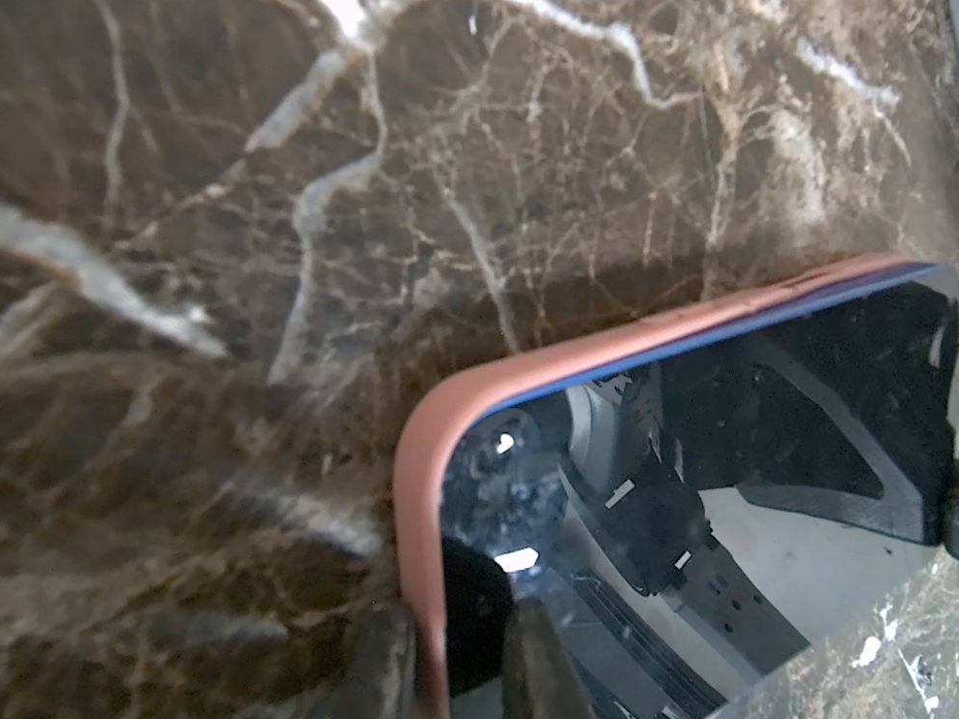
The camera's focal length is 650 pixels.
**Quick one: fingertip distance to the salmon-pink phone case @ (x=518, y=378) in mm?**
38 mm

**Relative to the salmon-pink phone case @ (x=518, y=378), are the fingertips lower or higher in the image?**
lower

